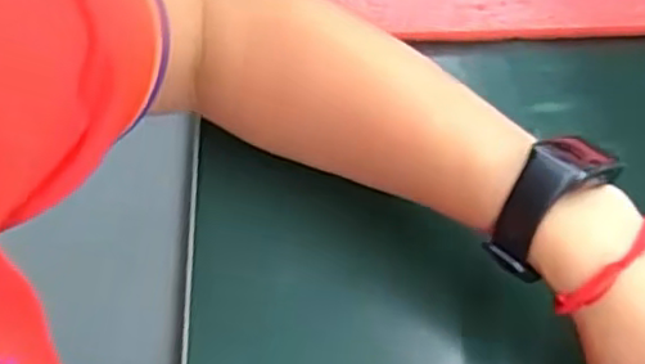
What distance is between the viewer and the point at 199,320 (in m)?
0.350

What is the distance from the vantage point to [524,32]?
41.9 cm

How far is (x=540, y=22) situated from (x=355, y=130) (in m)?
0.150

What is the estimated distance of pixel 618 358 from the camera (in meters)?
0.261

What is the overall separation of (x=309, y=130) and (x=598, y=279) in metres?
0.145

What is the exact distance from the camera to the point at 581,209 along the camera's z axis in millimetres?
277

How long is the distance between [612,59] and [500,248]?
0.579 ft

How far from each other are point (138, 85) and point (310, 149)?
82 mm

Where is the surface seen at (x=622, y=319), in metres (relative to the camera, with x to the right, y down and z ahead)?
(0.101, 0.047, 0.256)

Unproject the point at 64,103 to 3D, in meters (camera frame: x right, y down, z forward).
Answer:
(-0.083, -0.027, 0.288)

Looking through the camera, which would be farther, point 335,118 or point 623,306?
point 335,118

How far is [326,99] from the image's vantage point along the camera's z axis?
0.335 metres

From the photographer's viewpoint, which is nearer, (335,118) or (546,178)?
(546,178)

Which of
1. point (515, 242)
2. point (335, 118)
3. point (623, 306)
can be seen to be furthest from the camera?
point (335, 118)

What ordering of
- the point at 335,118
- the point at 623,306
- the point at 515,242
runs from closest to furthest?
1. the point at 623,306
2. the point at 515,242
3. the point at 335,118

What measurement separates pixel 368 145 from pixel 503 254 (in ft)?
0.264

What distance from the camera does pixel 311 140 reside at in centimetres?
35.4

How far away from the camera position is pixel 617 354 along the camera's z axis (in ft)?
0.856

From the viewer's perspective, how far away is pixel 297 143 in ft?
1.178

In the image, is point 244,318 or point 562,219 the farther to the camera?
point 244,318

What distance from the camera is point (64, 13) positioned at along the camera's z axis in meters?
0.284

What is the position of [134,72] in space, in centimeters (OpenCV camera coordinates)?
(-6.5, -4.0, 30.4)
